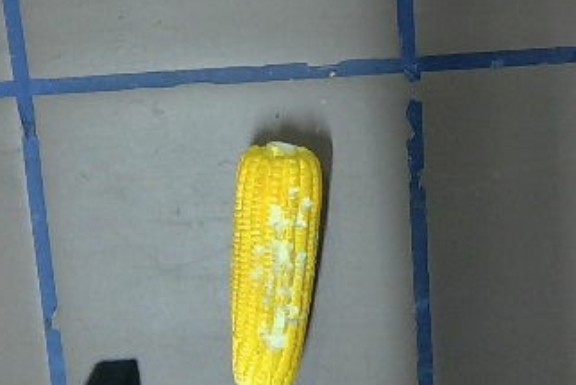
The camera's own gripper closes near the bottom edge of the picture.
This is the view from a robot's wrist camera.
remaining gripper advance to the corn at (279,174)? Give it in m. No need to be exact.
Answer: That'd be 0.31 meters.
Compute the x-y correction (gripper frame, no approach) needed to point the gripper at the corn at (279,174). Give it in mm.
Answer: Shift 38 millimeters left and 31 millimeters down.
